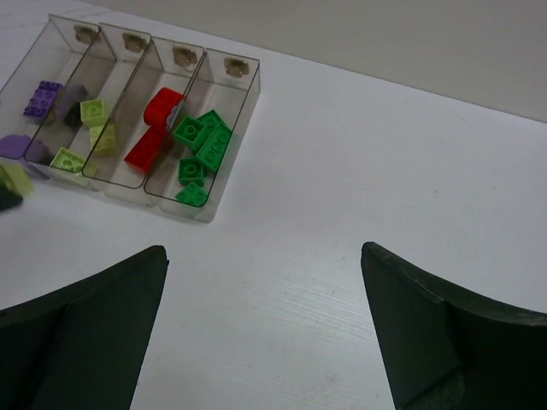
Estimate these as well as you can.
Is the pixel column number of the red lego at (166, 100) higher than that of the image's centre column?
no

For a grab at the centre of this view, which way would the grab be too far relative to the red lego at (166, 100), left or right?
right

